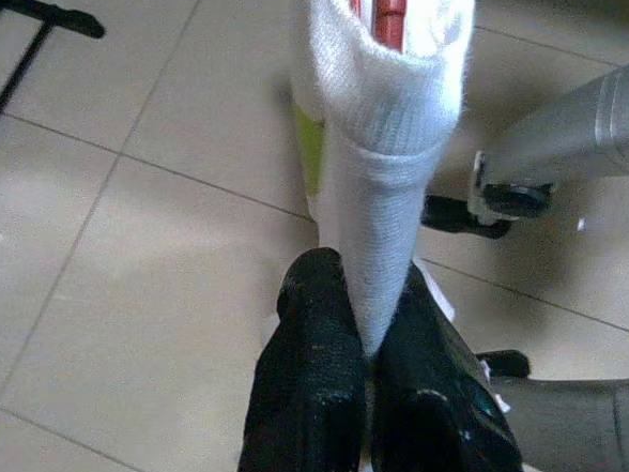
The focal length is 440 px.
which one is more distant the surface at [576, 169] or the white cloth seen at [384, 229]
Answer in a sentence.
From the camera's viewpoint, the farther of the surface at [576, 169] and the white cloth seen at [384, 229] is the surface at [576, 169].
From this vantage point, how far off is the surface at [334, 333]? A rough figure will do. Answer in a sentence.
From where the picture was taken, the surface at [334, 333] is about 0.06 m away.
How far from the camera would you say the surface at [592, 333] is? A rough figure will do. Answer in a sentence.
The distance from the camera to the surface at [592, 333] is 0.78 m.
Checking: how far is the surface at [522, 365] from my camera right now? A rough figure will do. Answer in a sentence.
The depth of the surface at [522, 365] is 0.54 m.
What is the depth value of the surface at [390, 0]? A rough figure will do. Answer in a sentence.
In camera coordinates, the surface at [390, 0] has a depth of 0.06 m.
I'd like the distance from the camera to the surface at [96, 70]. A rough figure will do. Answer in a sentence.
Relative to the camera, the surface at [96, 70] sits at a depth of 0.94 m.
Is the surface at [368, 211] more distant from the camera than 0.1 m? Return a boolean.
false
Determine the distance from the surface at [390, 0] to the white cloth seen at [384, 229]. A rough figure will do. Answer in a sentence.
The real-world distance between the surface at [390, 0] and the white cloth seen at [384, 229] is approximately 0.03 m.
